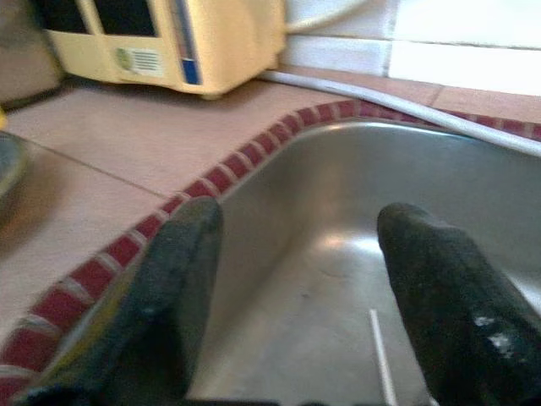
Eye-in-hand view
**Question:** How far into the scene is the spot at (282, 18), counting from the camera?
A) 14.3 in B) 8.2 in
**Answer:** A

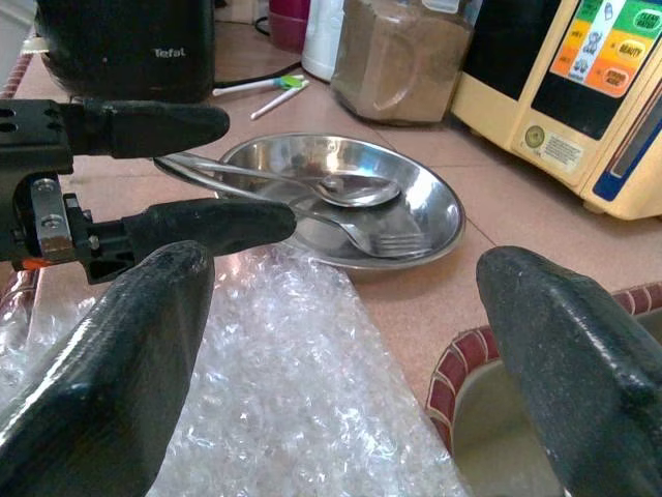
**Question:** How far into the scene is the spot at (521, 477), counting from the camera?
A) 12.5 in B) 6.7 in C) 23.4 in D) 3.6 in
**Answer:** A

